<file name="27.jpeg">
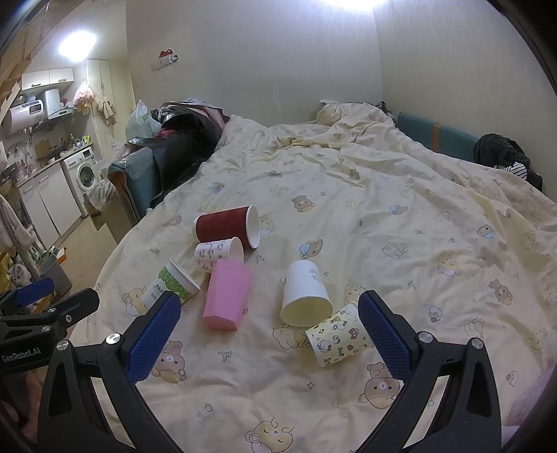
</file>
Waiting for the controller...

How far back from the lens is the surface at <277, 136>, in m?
About 1.185 meters.
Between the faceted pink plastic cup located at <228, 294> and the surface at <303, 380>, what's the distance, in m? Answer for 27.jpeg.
About 0.155 meters.
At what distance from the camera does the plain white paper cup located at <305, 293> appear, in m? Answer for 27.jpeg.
About 0.258 meters.
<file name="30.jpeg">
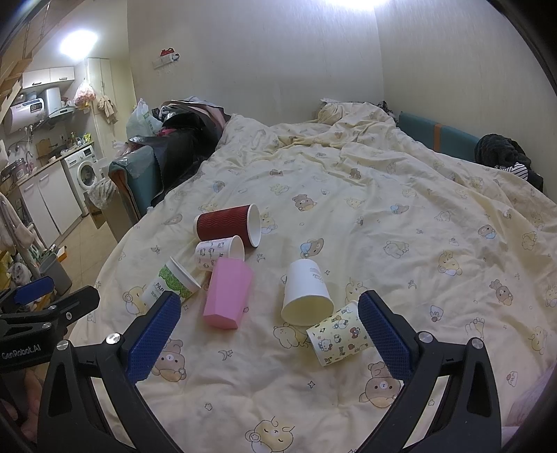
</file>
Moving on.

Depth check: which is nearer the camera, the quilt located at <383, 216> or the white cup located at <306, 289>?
The white cup.
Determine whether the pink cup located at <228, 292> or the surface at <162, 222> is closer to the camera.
The pink cup located at <228, 292>.
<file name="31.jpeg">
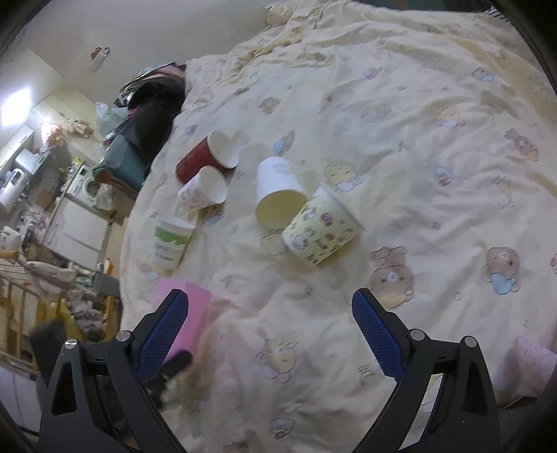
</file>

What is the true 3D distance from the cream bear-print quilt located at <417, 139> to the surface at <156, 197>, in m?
About 0.532 meters.
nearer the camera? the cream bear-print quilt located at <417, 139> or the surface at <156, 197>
The cream bear-print quilt located at <417, 139>.
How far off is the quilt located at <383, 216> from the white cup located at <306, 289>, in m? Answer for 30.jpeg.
About 0.309 meters.
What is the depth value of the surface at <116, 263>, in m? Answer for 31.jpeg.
About 1.711 meters.
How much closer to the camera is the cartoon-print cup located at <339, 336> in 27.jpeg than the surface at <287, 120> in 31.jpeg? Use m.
0.168 meters.
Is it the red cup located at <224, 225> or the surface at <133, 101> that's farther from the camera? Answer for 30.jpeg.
The surface at <133, 101>.
